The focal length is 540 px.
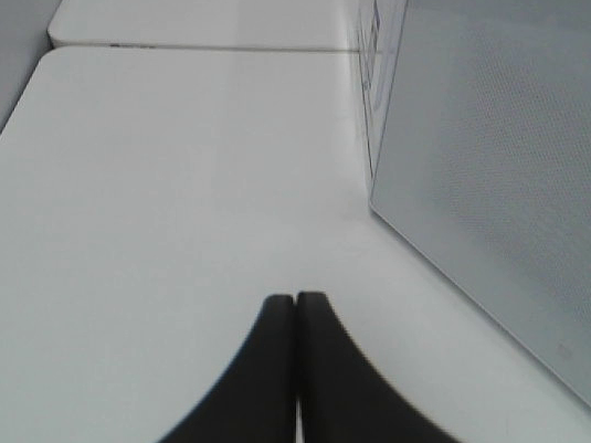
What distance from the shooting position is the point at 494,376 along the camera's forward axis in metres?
0.382

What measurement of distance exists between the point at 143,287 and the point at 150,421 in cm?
10.3

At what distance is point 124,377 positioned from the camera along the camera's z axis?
38.0 cm

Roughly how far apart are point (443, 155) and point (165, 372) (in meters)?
0.239

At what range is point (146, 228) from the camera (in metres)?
0.460

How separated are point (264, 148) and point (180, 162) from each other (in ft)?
0.263

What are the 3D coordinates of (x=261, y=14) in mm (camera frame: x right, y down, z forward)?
(-42, -256, 667)

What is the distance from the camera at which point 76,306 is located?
414 millimetres

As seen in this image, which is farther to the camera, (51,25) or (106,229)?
(51,25)

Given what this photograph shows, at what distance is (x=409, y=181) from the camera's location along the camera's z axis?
0.396 meters

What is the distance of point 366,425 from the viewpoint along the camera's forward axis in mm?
72

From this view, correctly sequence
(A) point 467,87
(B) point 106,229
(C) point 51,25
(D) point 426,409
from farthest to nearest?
(C) point 51,25 > (B) point 106,229 > (D) point 426,409 > (A) point 467,87

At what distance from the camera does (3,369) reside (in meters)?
0.384

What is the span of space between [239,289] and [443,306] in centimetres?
15.6

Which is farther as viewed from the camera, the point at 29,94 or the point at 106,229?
the point at 29,94

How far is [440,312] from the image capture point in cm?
41.4

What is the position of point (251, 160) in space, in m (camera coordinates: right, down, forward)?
(-0.042, -0.057, 0.511)

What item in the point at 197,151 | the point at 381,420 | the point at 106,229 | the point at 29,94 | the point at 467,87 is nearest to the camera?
the point at 381,420

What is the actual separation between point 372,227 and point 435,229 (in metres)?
0.073

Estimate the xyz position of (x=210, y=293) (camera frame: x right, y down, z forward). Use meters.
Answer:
(-0.065, 0.055, 0.422)

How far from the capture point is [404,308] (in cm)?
41.5

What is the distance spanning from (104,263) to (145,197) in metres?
0.073

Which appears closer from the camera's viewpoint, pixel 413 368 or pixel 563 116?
pixel 563 116
